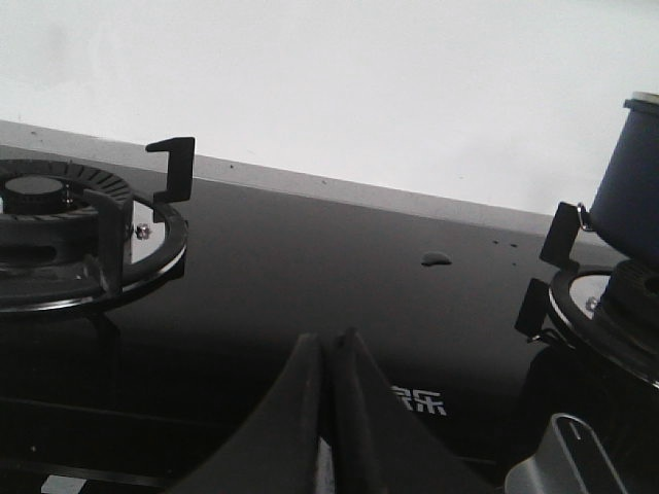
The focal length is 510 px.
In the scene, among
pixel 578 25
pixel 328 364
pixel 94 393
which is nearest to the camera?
pixel 328 364

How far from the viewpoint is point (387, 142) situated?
55.7cm

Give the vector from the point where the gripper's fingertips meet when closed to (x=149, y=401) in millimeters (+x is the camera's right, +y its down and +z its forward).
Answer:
(-75, 40, 97)

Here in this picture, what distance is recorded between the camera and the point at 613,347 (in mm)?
309

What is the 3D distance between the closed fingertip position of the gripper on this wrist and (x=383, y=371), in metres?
0.15

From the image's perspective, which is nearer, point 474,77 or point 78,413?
point 78,413

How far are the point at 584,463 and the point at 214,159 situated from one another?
1.543 ft

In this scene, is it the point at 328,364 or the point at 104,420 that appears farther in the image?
the point at 104,420

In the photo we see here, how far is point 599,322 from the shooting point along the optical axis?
32.9 centimetres

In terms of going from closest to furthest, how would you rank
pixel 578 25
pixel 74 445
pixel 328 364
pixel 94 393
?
1. pixel 328 364
2. pixel 74 445
3. pixel 94 393
4. pixel 578 25

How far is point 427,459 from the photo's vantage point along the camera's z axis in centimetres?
6.9

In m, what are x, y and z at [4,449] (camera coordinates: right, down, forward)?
(-0.116, 0.079, 0.182)

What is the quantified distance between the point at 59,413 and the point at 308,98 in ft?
1.33

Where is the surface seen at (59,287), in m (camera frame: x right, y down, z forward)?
(-0.138, 0.031, 0.262)

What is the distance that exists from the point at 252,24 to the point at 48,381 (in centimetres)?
39.8

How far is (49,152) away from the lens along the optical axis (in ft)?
1.57

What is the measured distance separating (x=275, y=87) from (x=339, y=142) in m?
0.09

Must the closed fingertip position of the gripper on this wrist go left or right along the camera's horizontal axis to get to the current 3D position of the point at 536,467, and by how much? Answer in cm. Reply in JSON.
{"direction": "right", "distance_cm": 7.4}

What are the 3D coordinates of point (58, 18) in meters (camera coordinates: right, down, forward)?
(-0.268, -0.206, 0.506)

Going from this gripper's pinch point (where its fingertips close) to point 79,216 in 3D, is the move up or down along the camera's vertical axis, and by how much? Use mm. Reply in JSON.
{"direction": "up", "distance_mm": 39}

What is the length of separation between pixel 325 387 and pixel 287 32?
1.537 ft

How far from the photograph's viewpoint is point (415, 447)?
0.07 meters

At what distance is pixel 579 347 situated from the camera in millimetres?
315

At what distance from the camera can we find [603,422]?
252 millimetres

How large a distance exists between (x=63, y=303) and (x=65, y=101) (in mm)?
356

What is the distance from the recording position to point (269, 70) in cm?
52.5

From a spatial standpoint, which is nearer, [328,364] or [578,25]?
[328,364]
